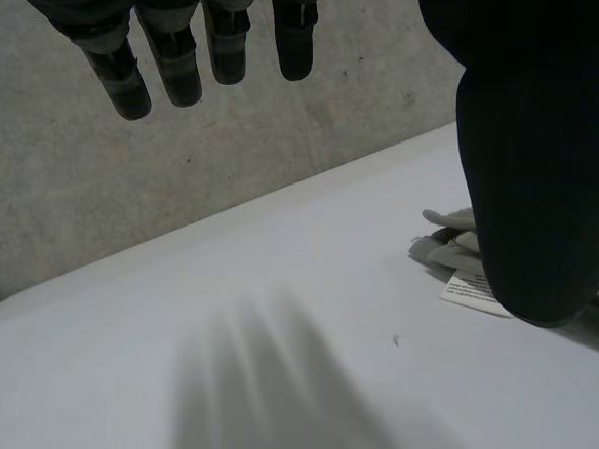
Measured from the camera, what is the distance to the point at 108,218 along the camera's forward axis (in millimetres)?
655

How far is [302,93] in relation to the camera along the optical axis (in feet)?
2.31

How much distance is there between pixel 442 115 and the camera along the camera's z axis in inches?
31.14

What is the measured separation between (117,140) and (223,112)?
171 mm

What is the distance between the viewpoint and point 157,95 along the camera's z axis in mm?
638

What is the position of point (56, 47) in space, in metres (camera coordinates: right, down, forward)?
(-0.348, -0.254, 0.586)

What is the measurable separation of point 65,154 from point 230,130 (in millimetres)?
253

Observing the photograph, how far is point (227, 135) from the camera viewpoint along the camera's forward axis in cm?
68.1

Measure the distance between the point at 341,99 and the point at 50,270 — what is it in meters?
0.56

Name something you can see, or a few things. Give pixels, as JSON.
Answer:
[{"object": "white label", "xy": [474, 289]}]

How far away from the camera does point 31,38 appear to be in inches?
22.63

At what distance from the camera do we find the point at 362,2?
0.70m

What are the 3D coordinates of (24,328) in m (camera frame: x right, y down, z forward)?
(-0.330, 0.125, 0.485)

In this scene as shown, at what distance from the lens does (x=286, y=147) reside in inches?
28.15

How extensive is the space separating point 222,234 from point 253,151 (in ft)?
0.60

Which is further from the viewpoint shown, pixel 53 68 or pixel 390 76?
pixel 390 76

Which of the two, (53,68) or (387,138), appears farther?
(387,138)
